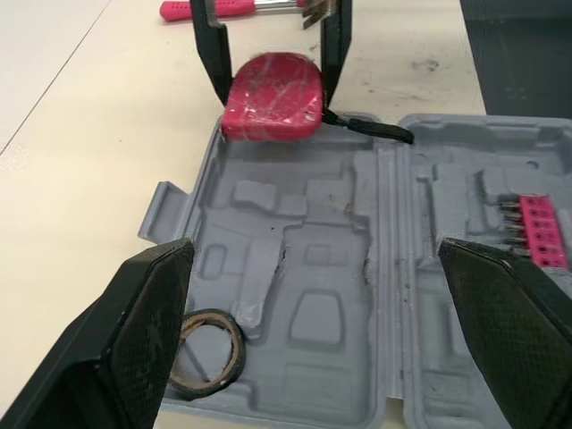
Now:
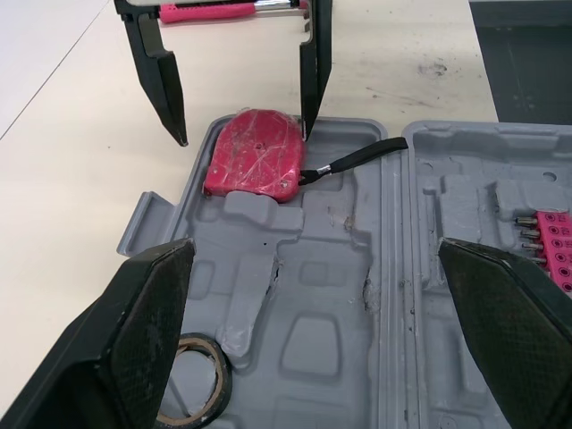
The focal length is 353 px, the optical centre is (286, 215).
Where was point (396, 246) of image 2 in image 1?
[392, 228]
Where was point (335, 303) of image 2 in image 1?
[337, 280]
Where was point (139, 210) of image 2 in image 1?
[156, 198]
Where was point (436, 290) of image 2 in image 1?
[429, 267]
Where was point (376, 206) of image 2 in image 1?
[374, 192]
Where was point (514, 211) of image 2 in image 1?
[499, 196]
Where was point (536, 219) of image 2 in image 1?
[519, 203]
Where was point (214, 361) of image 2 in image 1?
[230, 333]
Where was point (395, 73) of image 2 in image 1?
[390, 69]
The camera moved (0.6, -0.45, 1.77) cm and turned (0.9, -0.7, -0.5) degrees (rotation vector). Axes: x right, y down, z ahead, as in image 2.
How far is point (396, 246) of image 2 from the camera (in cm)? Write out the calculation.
In image 1: (392, 228)
Lens distortion: small
Corrected for the turn = (392, 228) rotated by (-0.9, 0.7, 0.5) degrees = (397, 235)
Shift in y = 235 - 246 = -11 px
Pixels from centre = 235 - 215 = 20 px
Depth = (focal length · move down - pixels from centre · move ahead) / shift = (353 · (-0.45) - 20 · 1.77) / (-11) = (-158.85 - 35.4) / (-11) = -194.25 / (-11) = 17.7 cm
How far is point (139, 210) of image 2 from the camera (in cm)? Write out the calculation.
In image 1: (156, 198)
Lens distortion: small
Corrected for the turn = (156, 198) rotated by (-0.9, 0.7, 0.5) degrees = (161, 203)
Shift in x = 161 - 139 = 22 px
Pixels from centre = 161 - 286 = -125 px
Depth = (focal length · move right - pixels from centre · move ahead) / shift = (353 · 0.6 - (-125) · 1.77) / 22 = (211.8 - (-221.25)) / 22 = 433.05 / 22 = 19.7 cm
